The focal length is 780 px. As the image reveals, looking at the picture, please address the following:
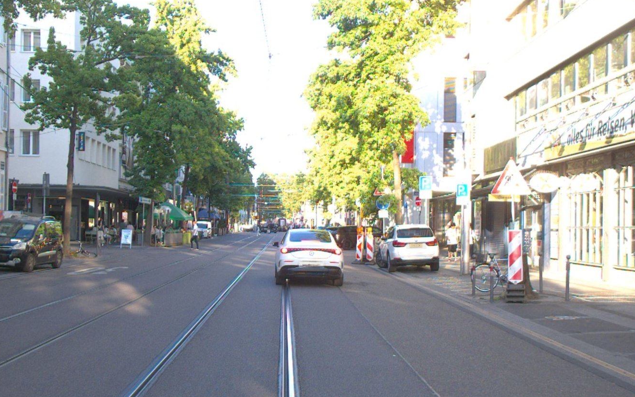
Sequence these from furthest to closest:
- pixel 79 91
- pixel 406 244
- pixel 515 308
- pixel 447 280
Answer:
pixel 79 91 → pixel 406 244 → pixel 447 280 → pixel 515 308

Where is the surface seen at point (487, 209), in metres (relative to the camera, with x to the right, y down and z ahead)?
(7.91, 0.49, 36.22)

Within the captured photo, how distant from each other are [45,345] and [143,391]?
3.20m

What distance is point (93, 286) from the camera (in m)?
19.2

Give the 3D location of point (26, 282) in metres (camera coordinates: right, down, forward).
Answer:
(-7.82, 2.16, 20.61)

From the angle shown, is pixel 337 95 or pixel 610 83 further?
pixel 337 95

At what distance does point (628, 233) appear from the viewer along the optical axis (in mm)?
21669

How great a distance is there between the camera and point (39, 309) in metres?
13.9

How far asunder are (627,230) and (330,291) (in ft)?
31.2

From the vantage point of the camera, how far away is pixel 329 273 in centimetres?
1983

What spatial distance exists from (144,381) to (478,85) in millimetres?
31353

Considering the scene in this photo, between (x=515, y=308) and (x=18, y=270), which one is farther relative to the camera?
(x=18, y=270)

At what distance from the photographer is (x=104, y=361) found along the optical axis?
860 centimetres

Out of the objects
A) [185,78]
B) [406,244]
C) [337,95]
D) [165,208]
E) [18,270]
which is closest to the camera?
[18,270]

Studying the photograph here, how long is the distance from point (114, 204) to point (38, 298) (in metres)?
48.6

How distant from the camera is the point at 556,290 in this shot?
61.7 feet

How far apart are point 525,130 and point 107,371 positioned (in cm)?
2387

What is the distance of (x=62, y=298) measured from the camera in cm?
1613

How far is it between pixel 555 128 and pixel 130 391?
70.2 ft

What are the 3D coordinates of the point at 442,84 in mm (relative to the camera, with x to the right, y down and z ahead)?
(8221, -7144, 51380)

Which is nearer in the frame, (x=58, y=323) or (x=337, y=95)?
(x=58, y=323)

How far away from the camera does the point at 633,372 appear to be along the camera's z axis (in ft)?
29.2

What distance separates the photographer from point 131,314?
1315 cm
